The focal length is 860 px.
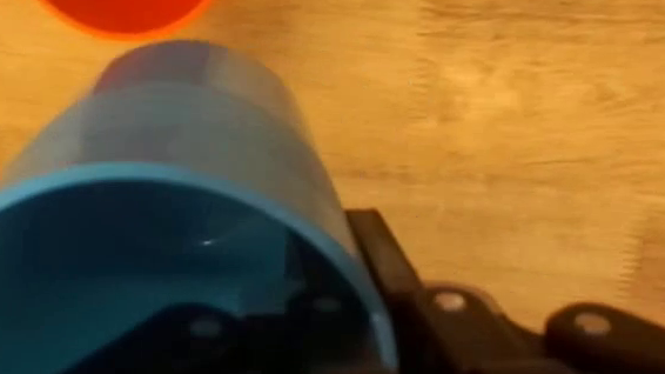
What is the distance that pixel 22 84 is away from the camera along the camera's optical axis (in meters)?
0.364

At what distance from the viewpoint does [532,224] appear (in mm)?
347

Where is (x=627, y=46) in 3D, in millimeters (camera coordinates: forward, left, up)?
(314, -99, 48)

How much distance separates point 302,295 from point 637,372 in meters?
0.046

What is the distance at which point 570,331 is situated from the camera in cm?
12.7

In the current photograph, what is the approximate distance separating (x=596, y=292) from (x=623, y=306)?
0.011 m

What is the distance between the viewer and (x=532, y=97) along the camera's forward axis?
0.327 meters

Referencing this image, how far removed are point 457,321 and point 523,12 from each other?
21.0 centimetres

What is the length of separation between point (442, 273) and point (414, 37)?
0.098 metres

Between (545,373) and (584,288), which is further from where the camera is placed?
(584,288)

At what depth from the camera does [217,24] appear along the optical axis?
0.337 meters

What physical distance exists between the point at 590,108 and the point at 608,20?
1.25 inches

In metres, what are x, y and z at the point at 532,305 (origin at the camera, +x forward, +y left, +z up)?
(0.360, -0.078, -0.047)

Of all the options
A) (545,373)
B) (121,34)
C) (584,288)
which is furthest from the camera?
(584,288)

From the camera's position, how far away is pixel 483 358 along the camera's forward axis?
11.8 centimetres

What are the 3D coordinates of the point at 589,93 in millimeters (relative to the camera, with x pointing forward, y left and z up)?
(323, -89, 33)

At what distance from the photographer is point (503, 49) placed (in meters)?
0.322

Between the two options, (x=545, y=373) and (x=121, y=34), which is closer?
(x=545, y=373)

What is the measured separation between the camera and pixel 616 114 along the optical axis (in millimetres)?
324

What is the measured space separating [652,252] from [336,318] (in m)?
0.246

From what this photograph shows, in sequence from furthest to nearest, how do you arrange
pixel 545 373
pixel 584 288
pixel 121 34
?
1. pixel 584 288
2. pixel 121 34
3. pixel 545 373

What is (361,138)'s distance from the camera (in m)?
0.345
